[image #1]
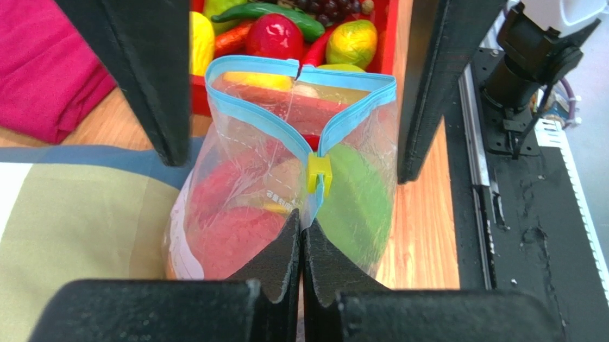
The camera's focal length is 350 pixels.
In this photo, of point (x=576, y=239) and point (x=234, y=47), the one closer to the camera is point (x=576, y=239).
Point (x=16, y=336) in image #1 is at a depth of 20.3 centimeters.
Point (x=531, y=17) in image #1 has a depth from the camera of 38.0 centimeters.
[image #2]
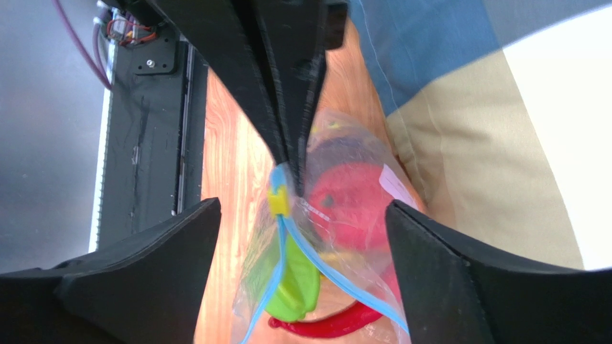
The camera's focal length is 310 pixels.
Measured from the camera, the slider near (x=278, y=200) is 16.0 centimeters away.
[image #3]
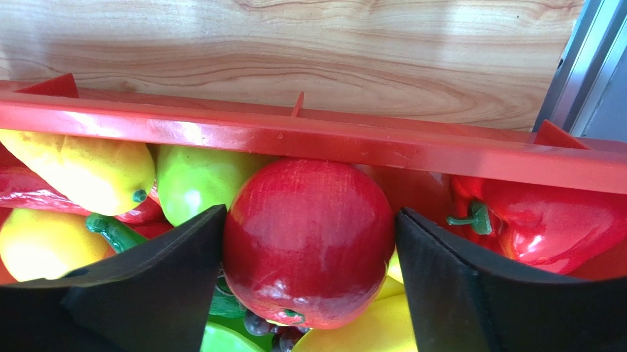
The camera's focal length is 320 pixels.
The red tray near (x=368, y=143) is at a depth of 13.0 centimeters.
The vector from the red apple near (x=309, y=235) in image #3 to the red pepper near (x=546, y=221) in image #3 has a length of 12.0 centimeters.
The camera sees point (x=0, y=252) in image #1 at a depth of 22.3 centimeters.
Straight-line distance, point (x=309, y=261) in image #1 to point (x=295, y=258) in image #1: 0.8 centimeters.
